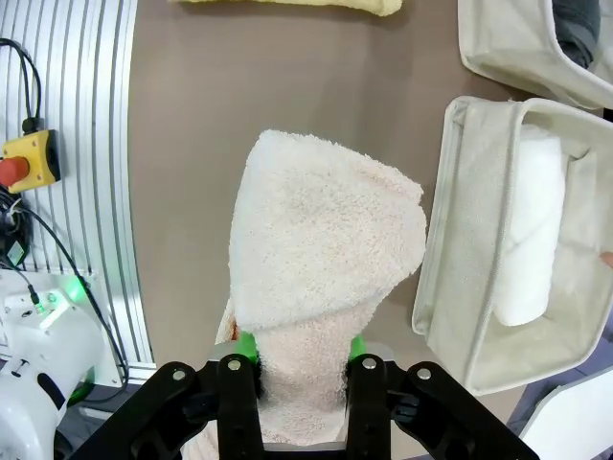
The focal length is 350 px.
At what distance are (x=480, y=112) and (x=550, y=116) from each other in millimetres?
68

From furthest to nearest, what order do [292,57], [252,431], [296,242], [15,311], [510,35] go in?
[15,311]
[292,57]
[510,35]
[296,242]
[252,431]

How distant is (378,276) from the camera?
4.29 inches

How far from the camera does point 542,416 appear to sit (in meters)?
0.575

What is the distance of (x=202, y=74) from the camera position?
28.6cm

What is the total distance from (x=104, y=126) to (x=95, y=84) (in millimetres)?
66

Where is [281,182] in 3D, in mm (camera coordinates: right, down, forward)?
(-8, -17, 109)

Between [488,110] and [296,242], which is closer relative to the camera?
[296,242]

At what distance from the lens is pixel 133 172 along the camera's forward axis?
307 millimetres

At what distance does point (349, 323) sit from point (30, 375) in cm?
47.1

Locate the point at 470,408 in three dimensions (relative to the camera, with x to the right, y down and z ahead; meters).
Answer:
(0.049, 0.051, 0.087)

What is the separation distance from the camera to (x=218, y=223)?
333 millimetres

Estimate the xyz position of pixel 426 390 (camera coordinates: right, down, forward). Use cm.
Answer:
(3.7, 4.8, 9.6)

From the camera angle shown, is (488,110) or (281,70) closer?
(488,110)

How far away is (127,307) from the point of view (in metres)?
0.508

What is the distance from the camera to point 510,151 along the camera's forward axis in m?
0.226

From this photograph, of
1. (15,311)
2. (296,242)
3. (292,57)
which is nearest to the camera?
(296,242)

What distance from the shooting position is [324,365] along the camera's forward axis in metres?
0.116

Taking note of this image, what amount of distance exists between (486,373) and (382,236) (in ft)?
0.998

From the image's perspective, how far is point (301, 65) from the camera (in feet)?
0.969

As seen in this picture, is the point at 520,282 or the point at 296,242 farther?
the point at 520,282

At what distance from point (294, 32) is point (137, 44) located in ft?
0.497

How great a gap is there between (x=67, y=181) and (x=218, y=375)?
1.608 feet
